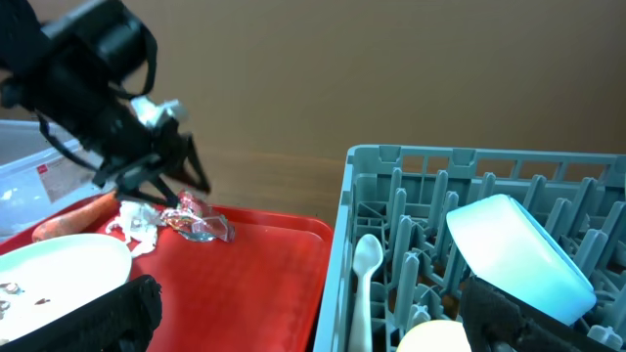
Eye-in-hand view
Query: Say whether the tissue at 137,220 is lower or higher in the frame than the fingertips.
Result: higher
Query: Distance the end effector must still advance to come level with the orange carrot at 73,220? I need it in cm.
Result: 28.0 centimeters
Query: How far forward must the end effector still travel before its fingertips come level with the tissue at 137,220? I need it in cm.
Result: 28.6 centimeters
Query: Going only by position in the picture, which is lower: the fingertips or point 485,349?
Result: point 485,349
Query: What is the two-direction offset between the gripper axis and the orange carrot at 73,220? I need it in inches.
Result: 12.4 inches left, 6.2 inches down
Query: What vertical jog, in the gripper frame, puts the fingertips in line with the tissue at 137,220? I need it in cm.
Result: 16.0 centimeters down
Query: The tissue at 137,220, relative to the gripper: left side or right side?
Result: left
